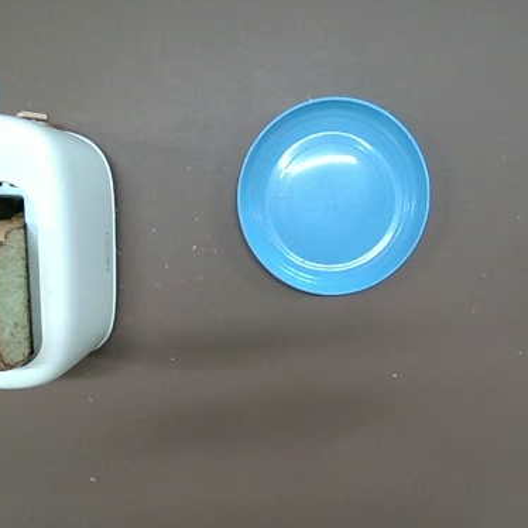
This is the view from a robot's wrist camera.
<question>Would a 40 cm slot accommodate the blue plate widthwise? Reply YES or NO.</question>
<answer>YES</answer>
